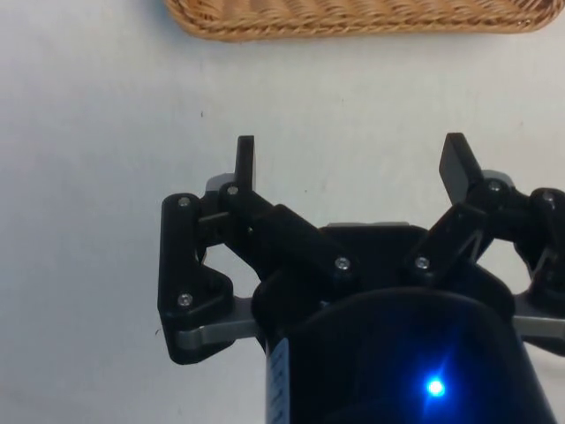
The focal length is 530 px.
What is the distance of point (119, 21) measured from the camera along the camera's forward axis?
431 millimetres

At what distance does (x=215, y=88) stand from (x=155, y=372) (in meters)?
0.33

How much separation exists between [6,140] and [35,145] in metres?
0.02

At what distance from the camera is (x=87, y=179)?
49.2cm

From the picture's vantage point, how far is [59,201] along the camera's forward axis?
19.68 inches

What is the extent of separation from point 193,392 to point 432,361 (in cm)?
56.8

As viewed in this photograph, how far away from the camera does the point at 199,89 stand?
1.521ft

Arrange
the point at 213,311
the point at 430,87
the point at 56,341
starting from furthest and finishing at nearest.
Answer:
the point at 56,341, the point at 430,87, the point at 213,311

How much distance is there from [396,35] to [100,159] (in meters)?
0.28

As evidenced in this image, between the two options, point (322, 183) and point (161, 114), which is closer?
point (161, 114)

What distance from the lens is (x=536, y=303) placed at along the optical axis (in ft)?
0.48

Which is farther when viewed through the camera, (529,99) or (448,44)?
(529,99)

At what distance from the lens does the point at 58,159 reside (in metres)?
0.48

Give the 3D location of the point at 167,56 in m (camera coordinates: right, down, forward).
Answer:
(-0.097, -0.137, 0.448)

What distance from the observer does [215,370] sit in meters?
0.62

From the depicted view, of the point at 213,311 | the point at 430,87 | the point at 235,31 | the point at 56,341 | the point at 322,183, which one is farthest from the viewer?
the point at 56,341

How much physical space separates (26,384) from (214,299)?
54.9cm

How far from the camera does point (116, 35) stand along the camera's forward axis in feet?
1.43

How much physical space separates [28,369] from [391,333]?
580mm

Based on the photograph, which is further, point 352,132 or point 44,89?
point 352,132

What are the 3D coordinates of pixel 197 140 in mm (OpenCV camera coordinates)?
(-79, -73, 485)

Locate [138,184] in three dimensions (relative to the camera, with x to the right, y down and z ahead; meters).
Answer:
(-0.136, -0.035, 0.499)

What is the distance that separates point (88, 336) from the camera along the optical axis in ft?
1.89
